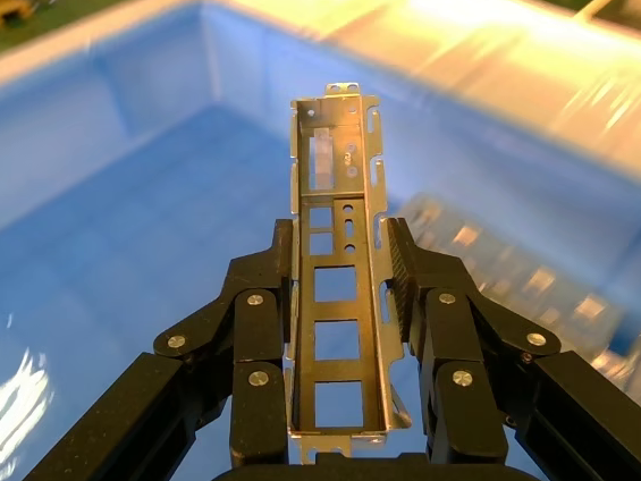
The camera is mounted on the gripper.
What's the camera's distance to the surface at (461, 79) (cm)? 38.0cm
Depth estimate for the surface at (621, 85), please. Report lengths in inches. 14.5in
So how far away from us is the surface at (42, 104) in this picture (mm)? 262mm
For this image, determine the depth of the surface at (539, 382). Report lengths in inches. 4.0in
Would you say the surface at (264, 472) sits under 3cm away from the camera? no
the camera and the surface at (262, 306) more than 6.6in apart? no
